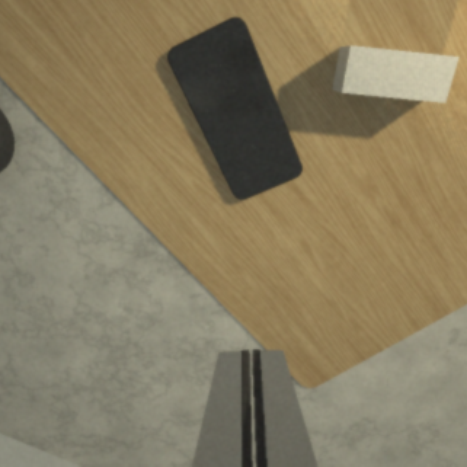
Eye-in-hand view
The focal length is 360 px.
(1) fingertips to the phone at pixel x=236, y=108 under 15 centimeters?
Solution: no
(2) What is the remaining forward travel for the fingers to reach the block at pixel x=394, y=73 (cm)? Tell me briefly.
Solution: 24.3 centimeters.
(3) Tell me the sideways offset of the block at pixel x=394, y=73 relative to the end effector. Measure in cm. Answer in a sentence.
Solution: It comes to 12.5 centimeters right.
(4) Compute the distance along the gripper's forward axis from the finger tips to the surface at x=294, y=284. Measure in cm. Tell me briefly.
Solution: Roughly 27.1 centimeters.
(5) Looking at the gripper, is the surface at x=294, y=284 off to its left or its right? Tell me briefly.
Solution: Right, that's it.
